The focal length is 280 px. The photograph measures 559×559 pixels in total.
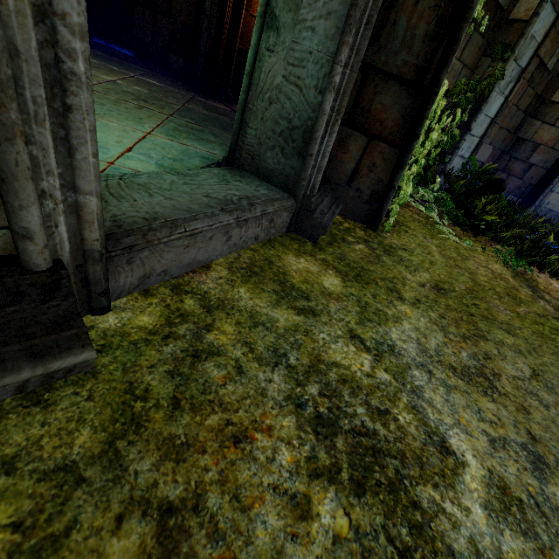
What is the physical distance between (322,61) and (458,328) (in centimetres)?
216

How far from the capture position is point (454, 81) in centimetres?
499

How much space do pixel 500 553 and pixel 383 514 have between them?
1.45 feet

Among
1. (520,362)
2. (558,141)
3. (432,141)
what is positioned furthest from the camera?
(558,141)

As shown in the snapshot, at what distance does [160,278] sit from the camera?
1.55 m

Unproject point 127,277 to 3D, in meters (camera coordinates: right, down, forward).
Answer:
(-0.73, -0.01, 1.36)

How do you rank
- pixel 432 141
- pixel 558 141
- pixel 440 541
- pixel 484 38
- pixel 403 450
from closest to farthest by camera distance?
1. pixel 440 541
2. pixel 403 450
3. pixel 432 141
4. pixel 484 38
5. pixel 558 141

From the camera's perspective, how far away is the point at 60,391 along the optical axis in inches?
39.6

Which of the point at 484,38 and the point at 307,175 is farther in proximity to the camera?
the point at 484,38

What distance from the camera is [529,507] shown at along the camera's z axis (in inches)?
46.8

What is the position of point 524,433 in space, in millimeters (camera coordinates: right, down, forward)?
(1334, 839, 1521)

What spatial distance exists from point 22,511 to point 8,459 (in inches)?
6.3

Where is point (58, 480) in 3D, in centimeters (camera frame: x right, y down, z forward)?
(-65, 59, 83)

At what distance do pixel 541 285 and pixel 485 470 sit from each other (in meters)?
3.05

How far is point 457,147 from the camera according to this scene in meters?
5.40

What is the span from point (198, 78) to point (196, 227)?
654 centimetres

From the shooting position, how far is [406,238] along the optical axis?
3.20m

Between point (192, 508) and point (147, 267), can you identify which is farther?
point (147, 267)

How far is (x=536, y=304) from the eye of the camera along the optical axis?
2.76 metres

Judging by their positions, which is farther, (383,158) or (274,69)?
(383,158)

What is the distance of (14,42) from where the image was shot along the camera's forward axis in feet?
2.19

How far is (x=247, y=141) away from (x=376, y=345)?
190 cm

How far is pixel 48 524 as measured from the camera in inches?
29.4
